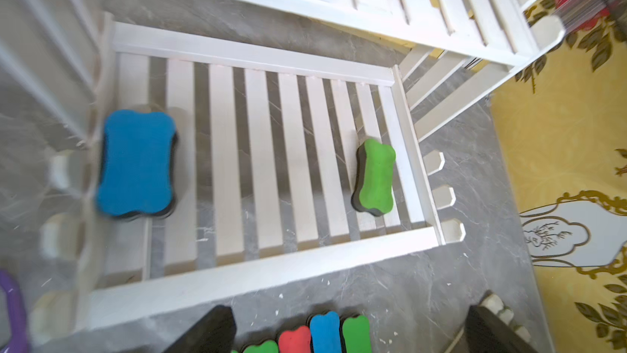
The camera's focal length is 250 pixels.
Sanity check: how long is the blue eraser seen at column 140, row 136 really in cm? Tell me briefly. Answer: Roughly 6.9 cm.
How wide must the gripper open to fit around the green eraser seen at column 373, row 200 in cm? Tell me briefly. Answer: Something like 3.5 cm.
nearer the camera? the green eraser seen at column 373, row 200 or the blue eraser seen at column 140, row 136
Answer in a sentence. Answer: The blue eraser is closer to the camera.
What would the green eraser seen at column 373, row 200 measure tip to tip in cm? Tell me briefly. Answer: 6.9 cm or so.
